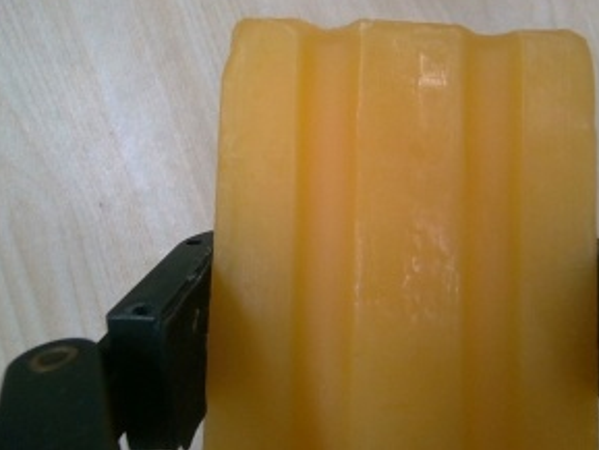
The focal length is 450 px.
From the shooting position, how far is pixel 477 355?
0.211ft

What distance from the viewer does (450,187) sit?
0.065 metres

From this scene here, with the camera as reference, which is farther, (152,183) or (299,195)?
(152,183)

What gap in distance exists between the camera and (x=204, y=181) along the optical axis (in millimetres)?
150

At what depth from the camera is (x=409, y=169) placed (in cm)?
6.6

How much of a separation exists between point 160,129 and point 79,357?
101 millimetres

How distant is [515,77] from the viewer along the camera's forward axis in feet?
0.218

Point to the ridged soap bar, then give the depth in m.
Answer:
(403, 254), 0.065 m

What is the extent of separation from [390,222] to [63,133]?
0.129 meters

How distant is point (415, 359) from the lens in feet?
0.211

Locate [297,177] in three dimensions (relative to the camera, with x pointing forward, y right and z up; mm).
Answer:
(70, 0, 7)

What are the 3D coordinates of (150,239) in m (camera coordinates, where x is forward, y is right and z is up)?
(0.149, -0.047, -0.005)

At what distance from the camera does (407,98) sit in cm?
6.6

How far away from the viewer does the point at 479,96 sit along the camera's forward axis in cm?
6.7

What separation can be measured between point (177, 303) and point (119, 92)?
0.111 metres

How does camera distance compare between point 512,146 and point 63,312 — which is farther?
point 63,312
